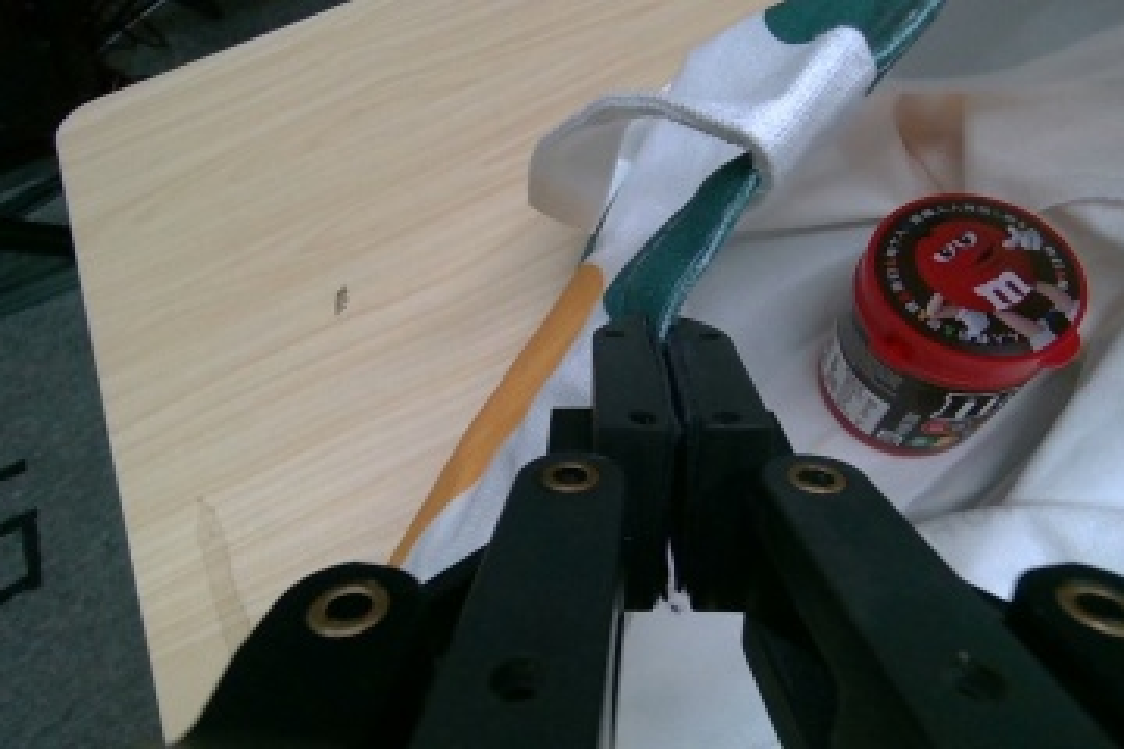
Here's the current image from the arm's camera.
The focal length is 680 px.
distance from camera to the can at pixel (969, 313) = 20 centimetres
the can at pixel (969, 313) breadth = 9 centimetres
